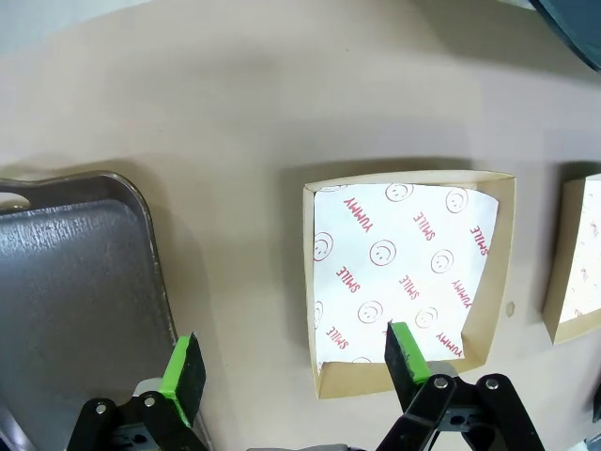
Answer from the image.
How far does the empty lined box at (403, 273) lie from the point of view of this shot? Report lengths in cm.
The depth is 22.1 cm.

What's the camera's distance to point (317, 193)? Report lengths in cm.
It's roughly 20.0 cm from the lens.

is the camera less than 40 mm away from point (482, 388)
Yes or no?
No

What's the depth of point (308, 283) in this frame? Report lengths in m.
Roughly 0.188 m from the viewpoint.

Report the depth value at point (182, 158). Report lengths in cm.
It's about 19.1 cm away.

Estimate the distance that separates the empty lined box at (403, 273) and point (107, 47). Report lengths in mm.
It comes to 245 mm.

